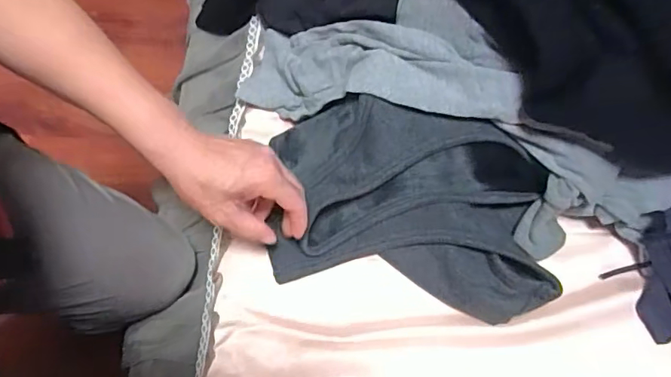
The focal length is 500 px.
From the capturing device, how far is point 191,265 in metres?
0.531

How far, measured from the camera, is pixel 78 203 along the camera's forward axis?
470 millimetres

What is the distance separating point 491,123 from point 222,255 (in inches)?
11.60

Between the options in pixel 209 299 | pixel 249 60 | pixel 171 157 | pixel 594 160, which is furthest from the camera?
pixel 249 60

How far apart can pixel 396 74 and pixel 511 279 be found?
211mm

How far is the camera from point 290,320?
47.3 centimetres

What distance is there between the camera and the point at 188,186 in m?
0.390

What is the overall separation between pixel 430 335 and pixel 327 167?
186 mm

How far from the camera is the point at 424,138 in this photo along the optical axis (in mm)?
455

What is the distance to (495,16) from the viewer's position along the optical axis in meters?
0.416

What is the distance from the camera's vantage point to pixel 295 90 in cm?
54.4

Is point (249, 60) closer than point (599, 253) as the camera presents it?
No

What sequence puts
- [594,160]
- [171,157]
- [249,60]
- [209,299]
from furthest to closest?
[249,60], [209,299], [594,160], [171,157]

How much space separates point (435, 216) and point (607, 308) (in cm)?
19.5

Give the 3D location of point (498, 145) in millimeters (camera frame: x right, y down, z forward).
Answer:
(147, -39, 452)

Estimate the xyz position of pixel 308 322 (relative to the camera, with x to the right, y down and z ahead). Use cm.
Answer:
(-2.5, 12.7, 47.2)

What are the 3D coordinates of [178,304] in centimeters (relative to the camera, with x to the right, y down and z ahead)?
(-16.8, 12.4, 53.3)

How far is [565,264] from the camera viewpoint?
0.513 meters

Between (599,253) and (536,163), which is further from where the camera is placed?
(599,253)

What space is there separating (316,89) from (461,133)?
0.522 ft

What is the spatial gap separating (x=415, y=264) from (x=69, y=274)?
323 mm

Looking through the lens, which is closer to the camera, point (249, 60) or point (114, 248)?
point (114, 248)

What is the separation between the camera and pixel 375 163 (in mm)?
466
